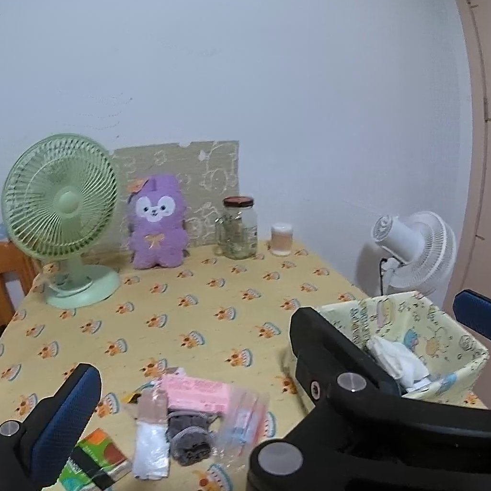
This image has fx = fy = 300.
which way does the green desk fan need to move to get to the purple plush? left or right? -> right
Would a robot that picked up the green desk fan and carried it to the purple plush need to move it farther from the camera or closer to the camera? -> farther
Is the purple plush narrow enough to fit between fingers with a 20 cm opening? -> yes
